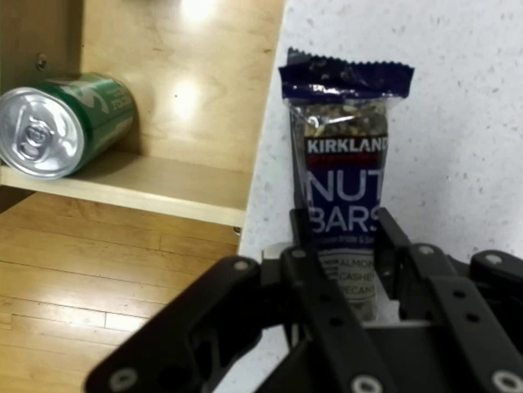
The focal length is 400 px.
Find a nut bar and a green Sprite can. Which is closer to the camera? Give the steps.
Nut bar: pixel (345, 131), depth ≈ 13.4 cm
Green Sprite can: pixel (105, 109), depth ≈ 26.7 cm
Compare the depths: 13.4 < 26.7
Closer to the camera: nut bar
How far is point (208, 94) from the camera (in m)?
0.329
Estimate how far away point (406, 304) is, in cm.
12.6
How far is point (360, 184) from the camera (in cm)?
14.1
